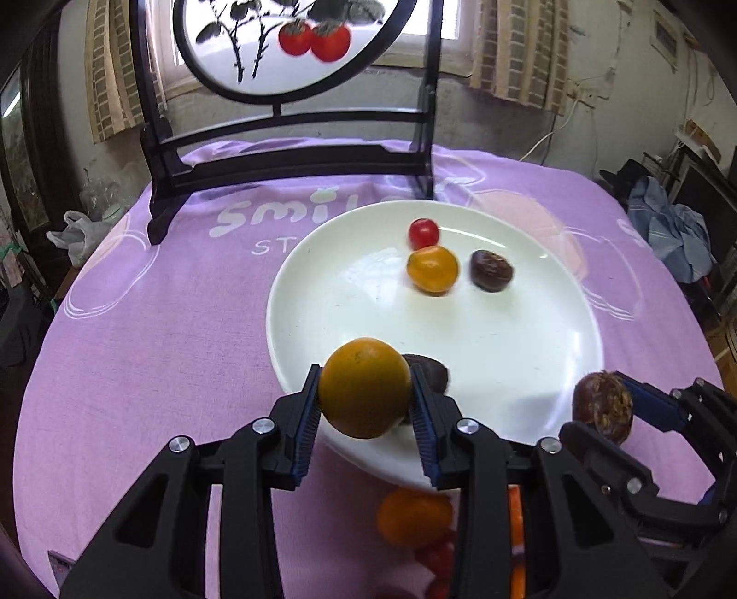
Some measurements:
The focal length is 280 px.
Pick the nearer of pixel (496, 105) and pixel (453, 246).
A: pixel (453, 246) B: pixel (496, 105)

A

From this vantage point, how far off is pixel (456, 160)?
A: 9 in B: 15 in

B

Judging from the image, how far is pixel (483, 304) from pixel (456, 160)?
A: 6 in B: 23 in C: 48 in D: 11 in

D

Is pixel (354, 163) at less than 5 in from the camera?
A: Yes B: No

B

I want to know how far pixel (502, 286) is from the camera.
A: 6 in B: 4 in C: 9 in

C

